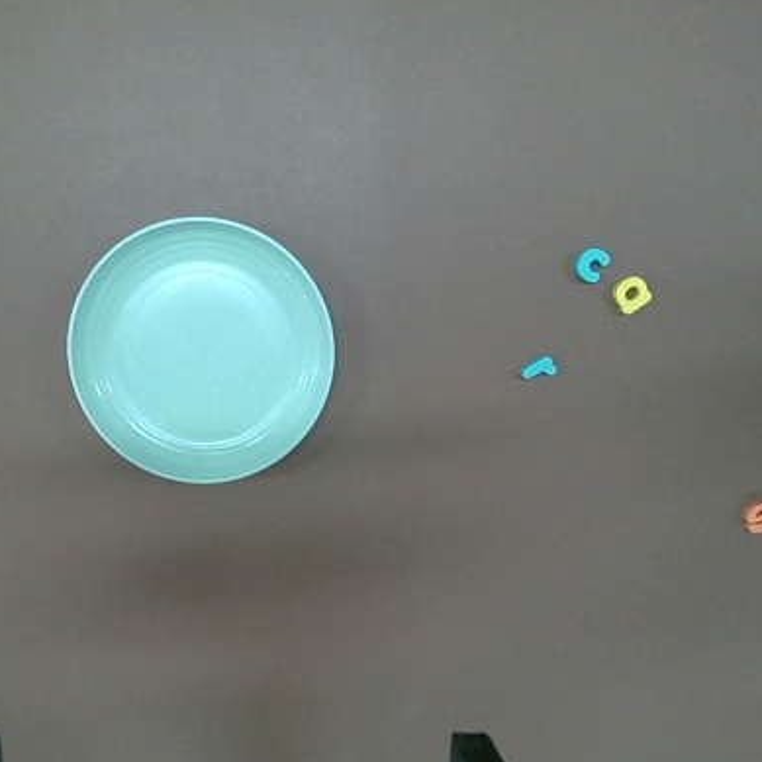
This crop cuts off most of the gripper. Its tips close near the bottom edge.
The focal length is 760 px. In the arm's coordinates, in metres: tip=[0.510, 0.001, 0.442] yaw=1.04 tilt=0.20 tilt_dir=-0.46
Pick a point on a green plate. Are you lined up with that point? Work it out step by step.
Green plate: at (202, 345)
Going straight down, the gripper lands at: (254, 382)
Gap right in the image ≈ -0.038 m
Gap up in the image ≈ 0.029 m
Image right, in the arm's axes = (cos(yaw), sin(yaw)) = (cos(1.04), sin(1.04)) = (0.506, 0.862)
Image up, in the arm's axes = (-sin(yaw), cos(yaw)) = (-0.862, 0.506)
Move = gap right · image right + gap up · image up = -0.038 · (0.506, 0.862) + 0.029 · (-0.862, 0.506) = (-0.044, -0.018) m
New position = tip + move = (0.510, 0.001) + (-0.044, -0.018) = (0.466, -0.017) m
Distance to move = √((-0.044)² + (-0.018)²) = 0.048 m
Lined up (within 0.02 m)? 0.048 ≥ 0.02, so no
